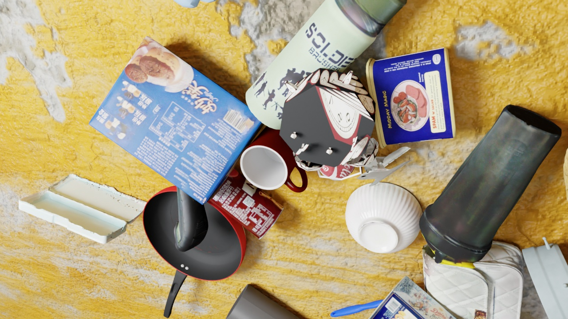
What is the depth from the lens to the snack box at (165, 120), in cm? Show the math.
Opposite edges: (118, 78), (235, 161)
True span across the line of sight ≈ 21.5 cm
Span in the image = √((235 − 118)² + (161 − 78)²) = 143 px
Focal length ≈ 410 px
Distance = focal length × true span ÷ span in the image = 410 × 21.5 ÷ 143 = 61.6 cm
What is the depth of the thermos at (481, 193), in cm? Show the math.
Opposite edges: (532, 111), (437, 263)
True span across the line of sight ≈ 23.0 cm
Span in the image = √((532 − 437)² + (263 − 111)²) = 179 px
Distance = focal length × true span ÷ span in the image = 410 × 23.0 ÷ 179 = 52.7 cm
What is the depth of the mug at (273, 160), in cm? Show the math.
Opposite edges: (241, 170), (304, 170)
True span across the line of sight ≈ 9.5 cm
Span in the image = 304 − 241 = 63 px
Distance = focal length × true span ÷ span in the image = 410 × 9.5 ÷ 63 = 61.8 cm
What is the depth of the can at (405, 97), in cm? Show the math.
Opposite edges: (405, 55), (417, 141)
True span across the line of sight ≈ 11.0 cm
Span in the image = √((417 − 405)² + (141 − 55)²) = 87 px
Distance = focal length × true span ÷ span in the image = 410 × 11.0 ÷ 87 = 51.8 cm
